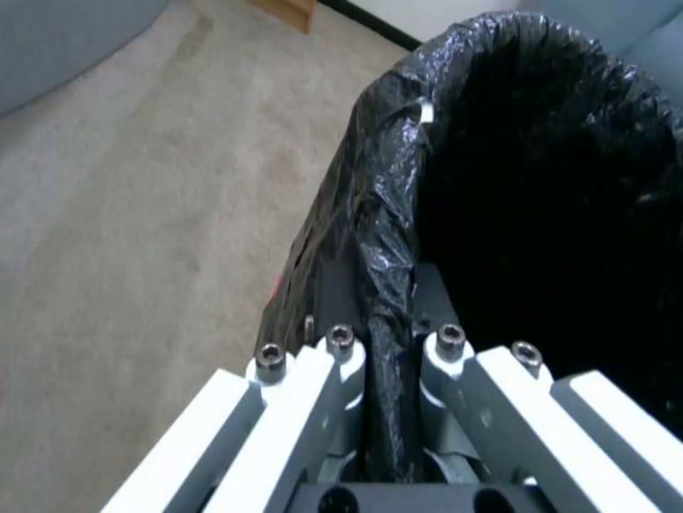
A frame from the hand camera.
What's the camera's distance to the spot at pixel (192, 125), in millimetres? 739 millimetres
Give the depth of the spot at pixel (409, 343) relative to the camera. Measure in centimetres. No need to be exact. 9 centimetres
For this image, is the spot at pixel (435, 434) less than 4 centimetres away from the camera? no
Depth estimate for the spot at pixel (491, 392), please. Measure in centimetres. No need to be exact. 7 centimetres
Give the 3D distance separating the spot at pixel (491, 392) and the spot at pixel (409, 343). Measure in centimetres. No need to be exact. 2 centimetres
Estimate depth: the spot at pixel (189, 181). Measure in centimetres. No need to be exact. 65 centimetres
